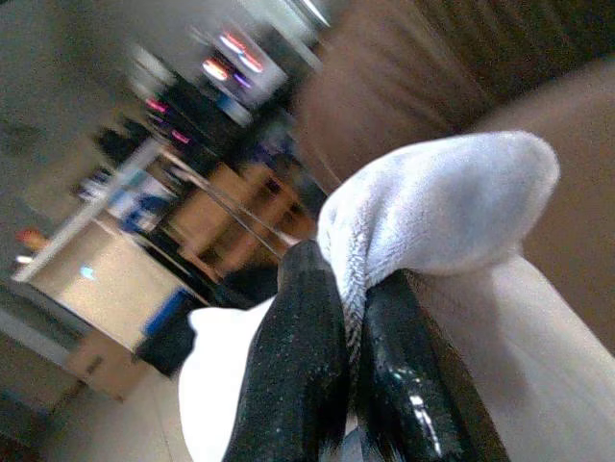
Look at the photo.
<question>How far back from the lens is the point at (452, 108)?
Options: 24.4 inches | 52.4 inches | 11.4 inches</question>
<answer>24.4 inches</answer>
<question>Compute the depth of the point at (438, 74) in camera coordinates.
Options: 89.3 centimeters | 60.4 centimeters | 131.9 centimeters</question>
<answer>60.4 centimeters</answer>
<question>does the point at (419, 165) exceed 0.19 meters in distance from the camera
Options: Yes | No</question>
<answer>No</answer>
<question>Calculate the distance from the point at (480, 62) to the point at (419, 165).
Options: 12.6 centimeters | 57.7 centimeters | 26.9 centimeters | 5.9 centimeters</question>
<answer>57.7 centimeters</answer>
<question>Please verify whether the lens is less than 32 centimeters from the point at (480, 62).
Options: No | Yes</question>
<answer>No</answer>
